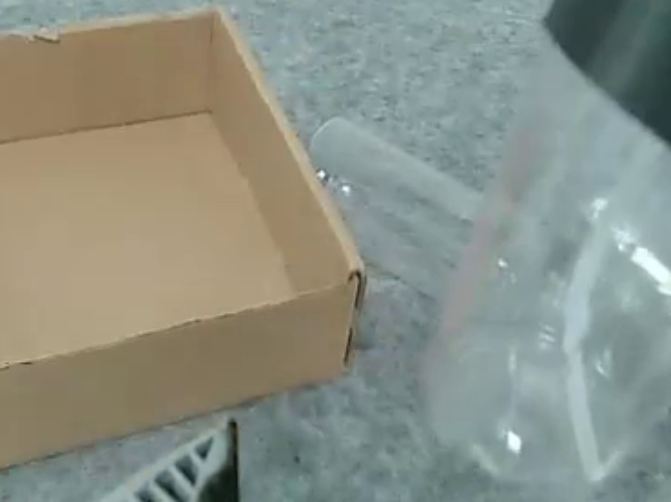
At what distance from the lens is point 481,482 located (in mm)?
279

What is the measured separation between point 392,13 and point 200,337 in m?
0.305

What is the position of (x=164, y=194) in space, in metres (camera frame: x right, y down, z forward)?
(-0.080, -0.026, 0.383)

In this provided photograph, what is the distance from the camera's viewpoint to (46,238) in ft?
1.181

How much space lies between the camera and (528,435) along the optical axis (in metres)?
0.290

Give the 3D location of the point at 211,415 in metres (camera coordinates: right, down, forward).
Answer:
(-0.047, 0.062, 0.305)

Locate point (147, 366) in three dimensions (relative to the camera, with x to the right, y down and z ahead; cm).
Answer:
(-6.2, 3.8, 26.8)

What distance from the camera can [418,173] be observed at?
1.349 ft

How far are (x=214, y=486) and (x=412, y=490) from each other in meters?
0.183

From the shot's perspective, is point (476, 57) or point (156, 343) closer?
point (156, 343)

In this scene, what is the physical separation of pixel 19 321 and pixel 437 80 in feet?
0.858

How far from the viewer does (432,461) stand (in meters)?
0.285

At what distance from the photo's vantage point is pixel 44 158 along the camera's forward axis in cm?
39.0

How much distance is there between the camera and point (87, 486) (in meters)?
0.279

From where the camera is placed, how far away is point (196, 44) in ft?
1.289

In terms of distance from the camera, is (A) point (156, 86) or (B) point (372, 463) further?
(A) point (156, 86)

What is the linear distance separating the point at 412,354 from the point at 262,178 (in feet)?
0.350

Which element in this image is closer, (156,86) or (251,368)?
(251,368)

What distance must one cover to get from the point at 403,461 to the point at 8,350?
0.528 feet

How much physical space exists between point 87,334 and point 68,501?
72mm

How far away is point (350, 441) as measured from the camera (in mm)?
291
